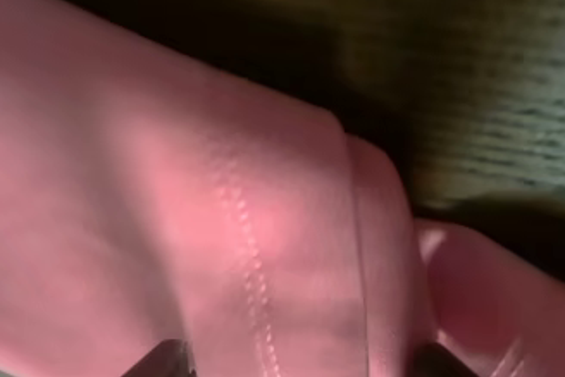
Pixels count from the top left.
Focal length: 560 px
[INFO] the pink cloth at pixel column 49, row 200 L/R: left
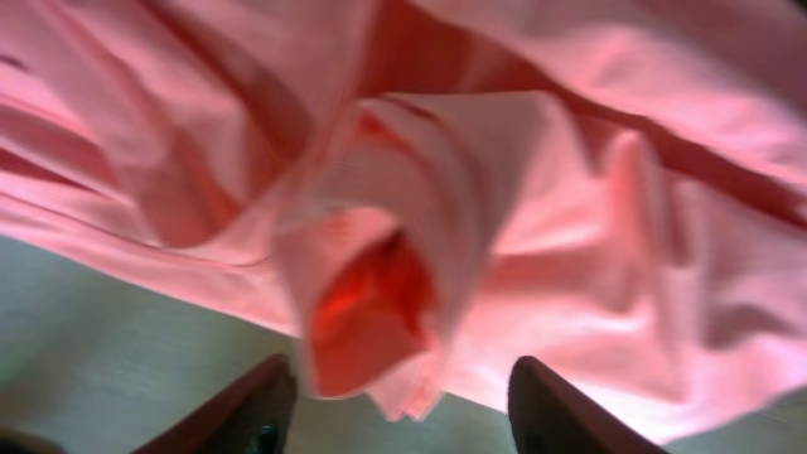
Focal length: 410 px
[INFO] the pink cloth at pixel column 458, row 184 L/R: right
